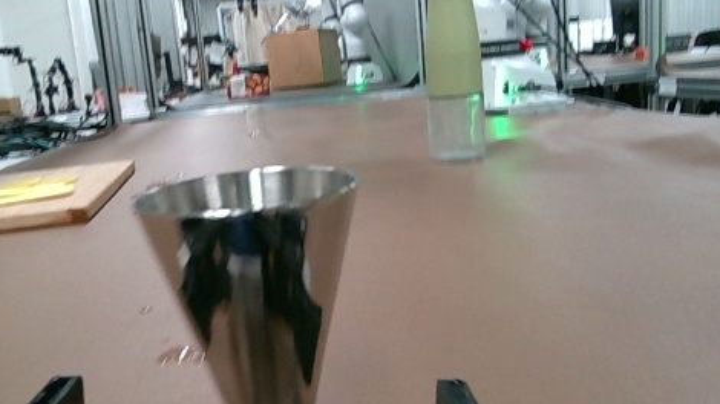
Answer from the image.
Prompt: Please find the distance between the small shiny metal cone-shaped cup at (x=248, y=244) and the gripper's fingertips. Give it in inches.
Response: The small shiny metal cone-shaped cup at (x=248, y=244) is 2.1 in away.

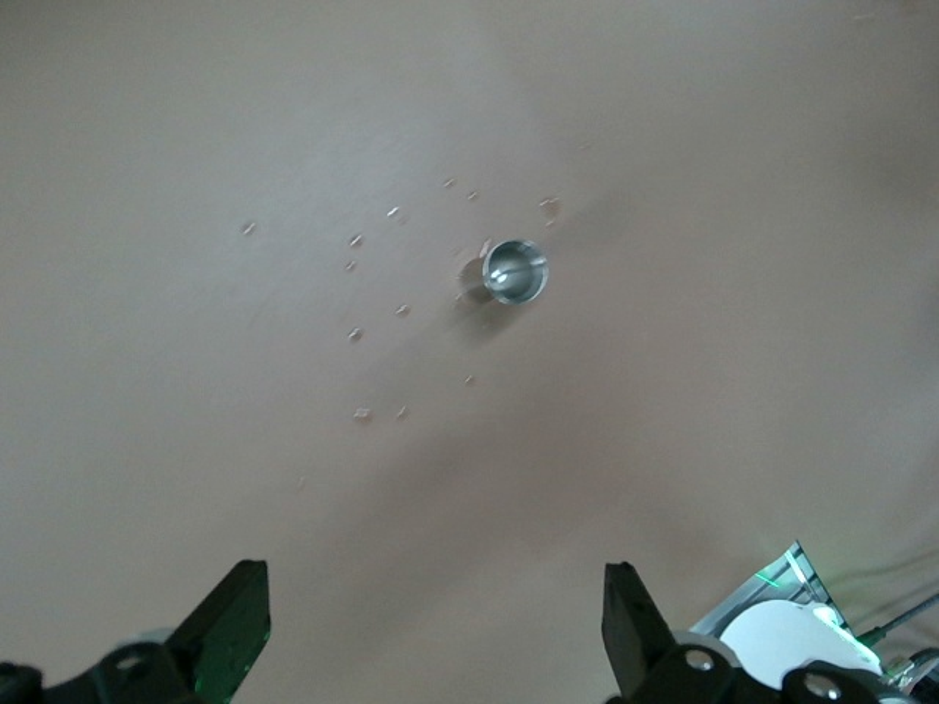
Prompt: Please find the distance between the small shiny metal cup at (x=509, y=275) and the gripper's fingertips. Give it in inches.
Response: The small shiny metal cup at (x=509, y=275) is 15.1 in away.

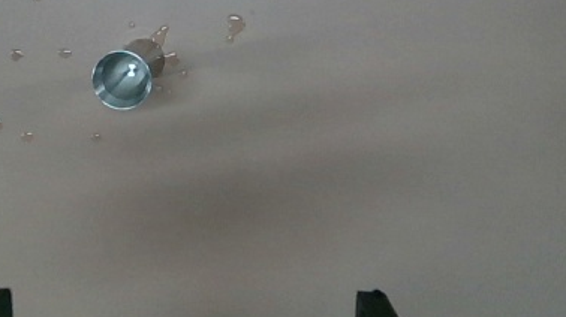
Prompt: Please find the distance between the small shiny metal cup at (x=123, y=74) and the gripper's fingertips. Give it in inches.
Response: The small shiny metal cup at (x=123, y=74) is 12.7 in away.

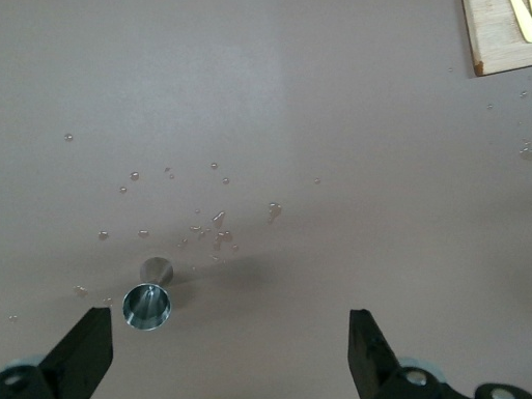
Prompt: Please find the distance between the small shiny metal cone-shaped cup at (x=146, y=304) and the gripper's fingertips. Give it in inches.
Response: The small shiny metal cone-shaped cup at (x=146, y=304) is 11.3 in away.

